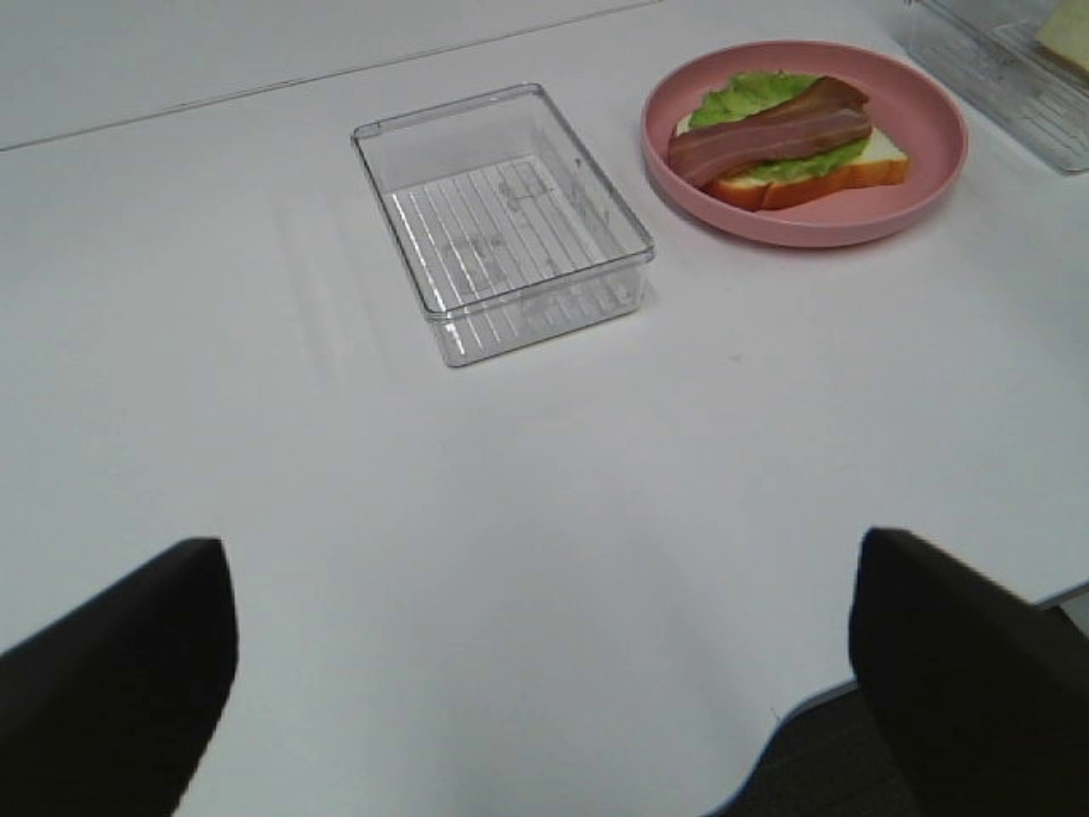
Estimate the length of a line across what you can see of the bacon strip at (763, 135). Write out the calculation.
True size: about 13.9 cm
Edge pixels: (672, 167), (866, 99)
Size in pixels = sqrt((866 - 672)^2 + (167 - 99)^2) = 206 px
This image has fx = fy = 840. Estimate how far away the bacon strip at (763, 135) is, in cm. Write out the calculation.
Distance = focal length * true size / size in pixels = 840 * 13.9 / 206 = 56.7 cm
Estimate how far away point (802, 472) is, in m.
0.419
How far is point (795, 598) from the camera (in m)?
0.376
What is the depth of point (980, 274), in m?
0.504
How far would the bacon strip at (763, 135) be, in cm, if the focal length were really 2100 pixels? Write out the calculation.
Distance = focal length * true size / size in pixels = 2100 * 13.9 / 206 = 141.7 cm
